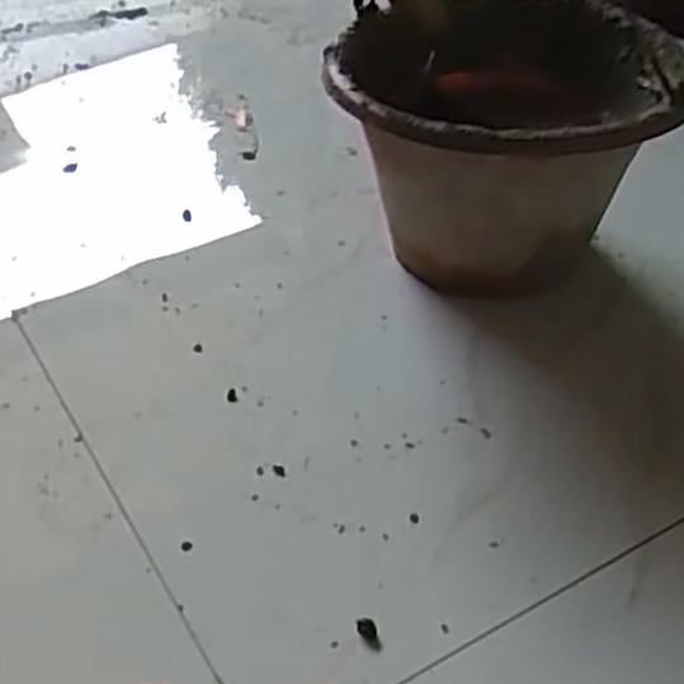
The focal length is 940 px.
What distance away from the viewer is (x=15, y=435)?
629mm

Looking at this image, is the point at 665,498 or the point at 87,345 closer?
the point at 665,498

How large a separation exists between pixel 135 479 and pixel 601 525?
0.956 ft

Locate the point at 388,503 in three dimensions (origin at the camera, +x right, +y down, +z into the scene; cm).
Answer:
(2.9, 10.0, 58.5)

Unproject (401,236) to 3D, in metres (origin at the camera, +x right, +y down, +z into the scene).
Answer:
(0.045, -0.081, 0.731)

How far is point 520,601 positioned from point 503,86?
0.45 metres

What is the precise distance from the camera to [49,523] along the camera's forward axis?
22.76 inches

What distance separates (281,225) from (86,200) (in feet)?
0.61

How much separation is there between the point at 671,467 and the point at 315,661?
10.40 inches

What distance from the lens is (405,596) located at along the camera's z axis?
21.07 inches

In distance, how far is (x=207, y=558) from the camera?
556 mm

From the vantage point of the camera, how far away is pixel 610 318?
72.3 centimetres

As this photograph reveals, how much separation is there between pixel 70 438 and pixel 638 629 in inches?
14.61

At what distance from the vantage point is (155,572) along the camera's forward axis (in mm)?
547

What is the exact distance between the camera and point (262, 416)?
64.3 cm

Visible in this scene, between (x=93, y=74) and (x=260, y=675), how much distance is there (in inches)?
29.53

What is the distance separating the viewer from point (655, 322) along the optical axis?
2.365ft

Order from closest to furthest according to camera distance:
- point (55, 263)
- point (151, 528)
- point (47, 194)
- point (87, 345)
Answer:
1. point (151, 528)
2. point (87, 345)
3. point (55, 263)
4. point (47, 194)

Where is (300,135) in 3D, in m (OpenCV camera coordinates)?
(-0.042, -0.207, 0.947)

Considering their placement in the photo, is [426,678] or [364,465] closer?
[426,678]

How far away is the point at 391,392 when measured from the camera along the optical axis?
25.98 inches

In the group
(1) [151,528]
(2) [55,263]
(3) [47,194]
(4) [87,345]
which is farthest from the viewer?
(3) [47,194]

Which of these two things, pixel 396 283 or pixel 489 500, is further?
pixel 396 283
